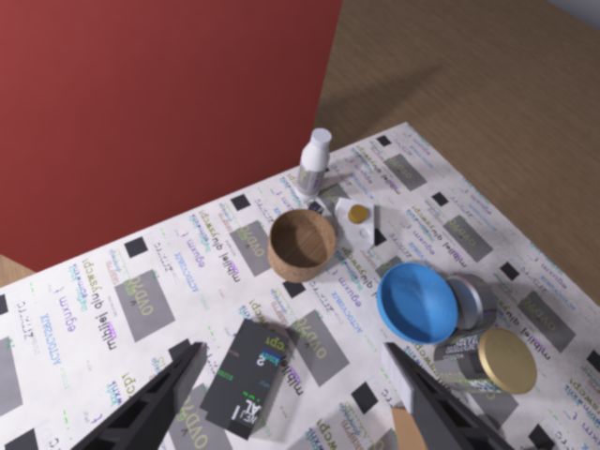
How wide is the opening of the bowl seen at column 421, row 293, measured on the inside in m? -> 0.12 m.
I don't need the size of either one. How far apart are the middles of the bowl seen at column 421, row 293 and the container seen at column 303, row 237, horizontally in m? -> 0.20 m.
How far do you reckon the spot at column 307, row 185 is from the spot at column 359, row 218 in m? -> 0.11 m.
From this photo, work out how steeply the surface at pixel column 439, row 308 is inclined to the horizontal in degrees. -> 60 degrees.
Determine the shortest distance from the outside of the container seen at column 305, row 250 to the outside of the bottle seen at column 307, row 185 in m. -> 0.06 m.
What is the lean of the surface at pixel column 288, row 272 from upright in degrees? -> 1 degree.
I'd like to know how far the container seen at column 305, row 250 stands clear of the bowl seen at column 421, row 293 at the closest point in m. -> 0.09 m.
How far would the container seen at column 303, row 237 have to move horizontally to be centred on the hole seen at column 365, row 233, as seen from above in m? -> 0.12 m.
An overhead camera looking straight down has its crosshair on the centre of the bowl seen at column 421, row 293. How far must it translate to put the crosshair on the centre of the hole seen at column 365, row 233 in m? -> 0.14 m.
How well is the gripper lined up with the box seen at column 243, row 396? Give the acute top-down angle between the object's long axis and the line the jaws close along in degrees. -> 67 degrees.
